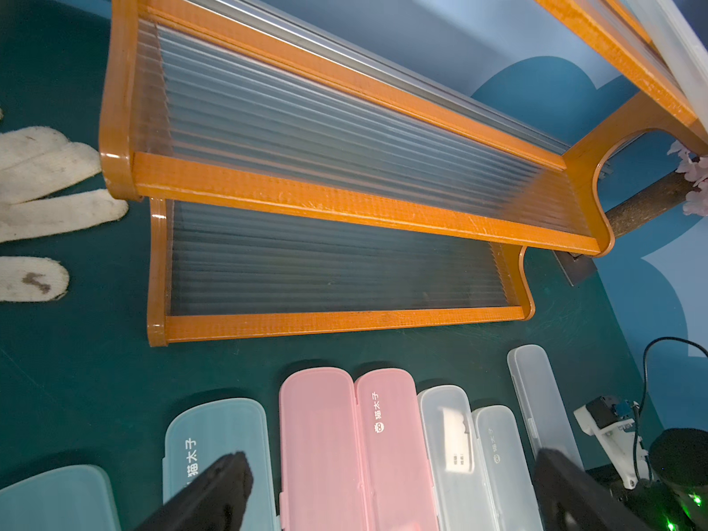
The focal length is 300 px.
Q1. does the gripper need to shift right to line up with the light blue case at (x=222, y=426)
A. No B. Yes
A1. A. No

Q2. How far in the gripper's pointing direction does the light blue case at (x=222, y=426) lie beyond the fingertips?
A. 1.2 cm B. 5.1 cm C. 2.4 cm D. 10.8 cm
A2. D. 10.8 cm

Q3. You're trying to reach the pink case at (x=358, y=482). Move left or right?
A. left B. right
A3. A. left

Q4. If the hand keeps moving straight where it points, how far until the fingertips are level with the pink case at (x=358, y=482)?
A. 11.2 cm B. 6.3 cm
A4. A. 11.2 cm

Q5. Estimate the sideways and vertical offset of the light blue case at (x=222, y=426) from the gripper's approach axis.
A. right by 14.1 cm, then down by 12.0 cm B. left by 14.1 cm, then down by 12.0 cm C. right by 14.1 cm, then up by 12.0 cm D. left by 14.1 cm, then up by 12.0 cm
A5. B. left by 14.1 cm, then down by 12.0 cm

